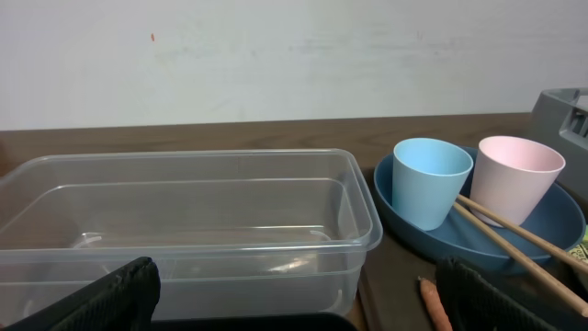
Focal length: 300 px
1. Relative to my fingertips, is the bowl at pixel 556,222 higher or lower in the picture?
In the picture, the bowl at pixel 556,222 appears higher than the fingertips.
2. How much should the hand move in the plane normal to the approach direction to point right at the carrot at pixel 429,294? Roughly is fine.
Approximately 4 inches right and 5 inches down.
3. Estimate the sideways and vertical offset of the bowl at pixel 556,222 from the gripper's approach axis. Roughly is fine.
To line the gripper up with the bowl at pixel 556,222 in its own frame, it should move 10 inches right and 4 inches down.
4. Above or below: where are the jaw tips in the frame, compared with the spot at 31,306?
The jaw tips appear above the spot at 31,306 in the frame.
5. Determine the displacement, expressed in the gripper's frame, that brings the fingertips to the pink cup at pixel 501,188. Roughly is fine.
Shift 8 inches right, 3 inches down and 7 inches forward.
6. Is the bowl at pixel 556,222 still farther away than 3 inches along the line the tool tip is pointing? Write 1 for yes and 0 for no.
1
